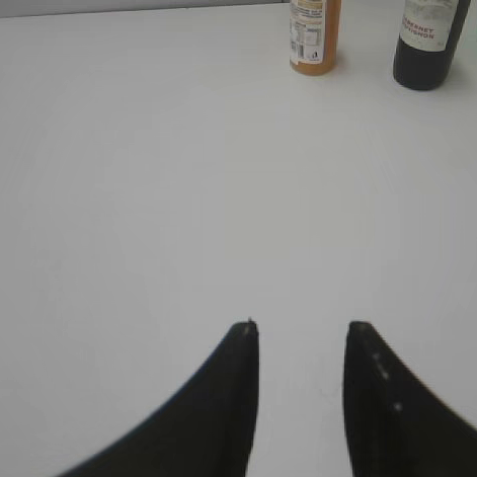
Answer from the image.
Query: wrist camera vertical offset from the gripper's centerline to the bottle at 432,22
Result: up: 8.8 centimetres
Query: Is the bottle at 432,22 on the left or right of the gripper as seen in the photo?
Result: right
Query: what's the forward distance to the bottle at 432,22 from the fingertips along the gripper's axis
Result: 35.9 centimetres
